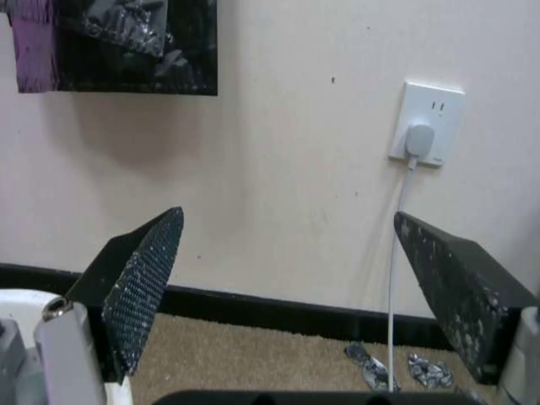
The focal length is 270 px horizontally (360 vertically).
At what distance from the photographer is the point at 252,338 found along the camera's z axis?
550 millimetres

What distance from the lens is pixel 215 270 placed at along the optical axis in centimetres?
54.1

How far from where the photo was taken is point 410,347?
568 millimetres

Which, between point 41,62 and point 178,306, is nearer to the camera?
point 41,62

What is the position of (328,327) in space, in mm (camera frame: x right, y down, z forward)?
(118, 191, 561)

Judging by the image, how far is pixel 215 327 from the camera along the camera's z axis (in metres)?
0.554

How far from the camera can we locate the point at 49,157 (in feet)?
1.547

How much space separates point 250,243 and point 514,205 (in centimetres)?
47.1

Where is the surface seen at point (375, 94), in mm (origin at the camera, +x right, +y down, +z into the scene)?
(161, -127, 424)

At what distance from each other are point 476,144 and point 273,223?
351 millimetres

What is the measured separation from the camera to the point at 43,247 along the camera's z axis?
54.2 centimetres

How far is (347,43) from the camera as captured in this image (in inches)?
15.85

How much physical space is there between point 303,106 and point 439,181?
254mm

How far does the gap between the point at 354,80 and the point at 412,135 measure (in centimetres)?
11.7

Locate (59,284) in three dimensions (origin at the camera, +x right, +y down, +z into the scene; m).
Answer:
(-0.435, 0.126, 0.560)

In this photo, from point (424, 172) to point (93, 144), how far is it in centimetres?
56.1

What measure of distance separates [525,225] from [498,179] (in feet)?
0.314

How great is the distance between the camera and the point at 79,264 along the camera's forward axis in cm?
55.1

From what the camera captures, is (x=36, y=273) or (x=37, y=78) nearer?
(x=37, y=78)

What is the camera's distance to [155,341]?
51.6cm

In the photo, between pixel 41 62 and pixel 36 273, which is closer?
pixel 41 62
